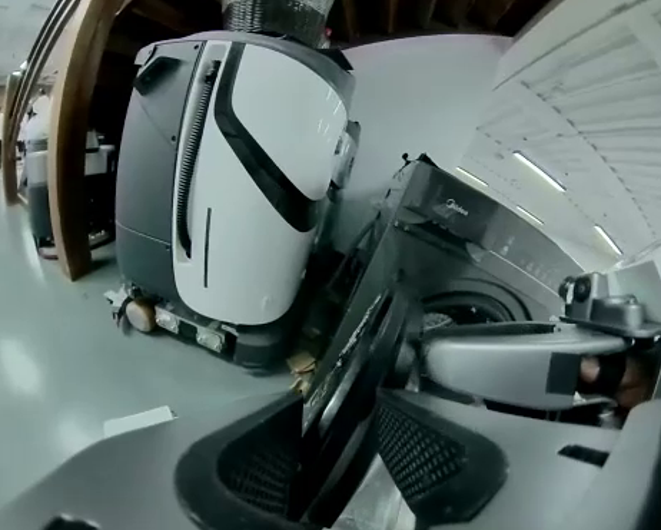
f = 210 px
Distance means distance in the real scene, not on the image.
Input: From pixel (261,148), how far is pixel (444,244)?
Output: My estimate is 46.8 centimeters.
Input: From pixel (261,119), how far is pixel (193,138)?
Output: My estimate is 17.6 centimeters.
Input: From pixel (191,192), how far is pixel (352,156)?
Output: My estimate is 105.8 centimeters.
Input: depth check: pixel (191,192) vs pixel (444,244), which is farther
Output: It's pixel (191,192).
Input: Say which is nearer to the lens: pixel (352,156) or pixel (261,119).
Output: Pixel (261,119), by the look of it.
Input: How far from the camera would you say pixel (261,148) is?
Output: It's roughly 48.1 centimeters from the lens.
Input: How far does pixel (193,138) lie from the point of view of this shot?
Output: That's 45.3 centimeters.
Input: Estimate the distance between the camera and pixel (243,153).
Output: About 47.7 centimeters from the camera.
